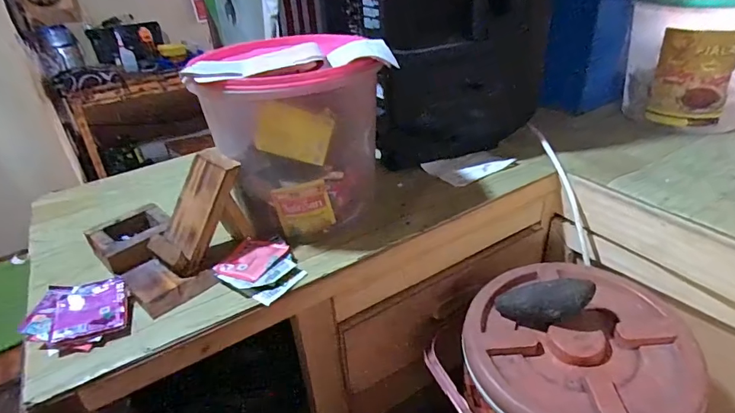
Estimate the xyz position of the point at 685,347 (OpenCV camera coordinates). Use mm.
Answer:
(380, 169, 536)

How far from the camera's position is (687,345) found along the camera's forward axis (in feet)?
1.76

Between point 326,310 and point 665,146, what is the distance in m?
0.68

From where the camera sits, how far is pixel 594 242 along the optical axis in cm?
73.3

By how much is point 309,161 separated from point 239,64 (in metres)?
0.14

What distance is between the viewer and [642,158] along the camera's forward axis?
779 millimetres

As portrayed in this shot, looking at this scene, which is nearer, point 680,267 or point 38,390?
point 38,390

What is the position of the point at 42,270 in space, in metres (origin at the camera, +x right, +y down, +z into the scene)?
(-0.467, 0.092, 0.645)

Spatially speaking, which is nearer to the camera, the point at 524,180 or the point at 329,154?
the point at 329,154

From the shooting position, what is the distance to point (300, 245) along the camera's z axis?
66.3cm

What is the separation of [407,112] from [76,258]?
0.56 metres

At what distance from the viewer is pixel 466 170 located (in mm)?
780

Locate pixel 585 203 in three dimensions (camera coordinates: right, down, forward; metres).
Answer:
(0.352, -0.004, 0.723)

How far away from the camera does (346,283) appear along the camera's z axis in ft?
1.97

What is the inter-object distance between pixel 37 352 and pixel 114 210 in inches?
13.35

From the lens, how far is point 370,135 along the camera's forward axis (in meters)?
0.65

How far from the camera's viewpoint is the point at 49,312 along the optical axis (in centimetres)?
52.9

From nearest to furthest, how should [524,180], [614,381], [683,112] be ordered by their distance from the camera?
[614,381] < [524,180] < [683,112]

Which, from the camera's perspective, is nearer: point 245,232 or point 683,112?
point 245,232

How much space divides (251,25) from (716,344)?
1.25 m

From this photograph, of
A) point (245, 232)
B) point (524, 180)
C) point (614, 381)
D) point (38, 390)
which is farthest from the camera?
point (524, 180)

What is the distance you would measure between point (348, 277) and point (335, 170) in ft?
0.48

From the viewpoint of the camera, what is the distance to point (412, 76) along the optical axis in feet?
2.42
